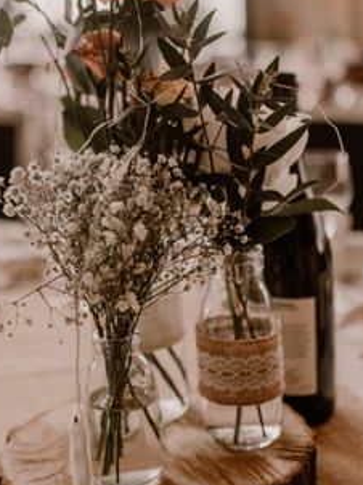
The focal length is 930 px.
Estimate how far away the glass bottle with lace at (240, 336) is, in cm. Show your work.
Endpoints: (237, 250), (243, 450)
Physical size ~ 19.2 cm
Size in the image = sqrt((243 - 237)**2 + (450 - 250)**2) = 200 px
Depth = focal length * physical size / size in the image = 930 * 19.2 / 200 = 89.3 cm
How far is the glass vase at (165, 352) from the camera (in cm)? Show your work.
Endpoints: (159, 298), (170, 424)
Physical size ~ 13.3 cm
Size in the image = sqrt((170 - 159)**2 + (424 - 298)**2) = 126 px
Depth = focal length * physical size / size in the image = 930 * 13.3 / 126 = 98.2 cm
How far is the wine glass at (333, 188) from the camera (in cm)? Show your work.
Endpoints: (320, 149), (337, 238)
Physical size ~ 14.2 cm
Size in the image = sqrt((337 - 320)**2 + (238 - 149)**2) = 91 px
Depth = focal length * physical size / size in the image = 930 * 14.2 / 91 = 145.1 cm
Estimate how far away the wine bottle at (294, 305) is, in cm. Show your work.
Endpoints: (303, 214), (312, 425)
Physical size ~ 23.2 cm
Size in the image = sqrt((312 - 303)**2 + (425 - 214)**2) = 211 px
Depth = focal length * physical size / size in the image = 930 * 23.2 / 211 = 102.3 cm
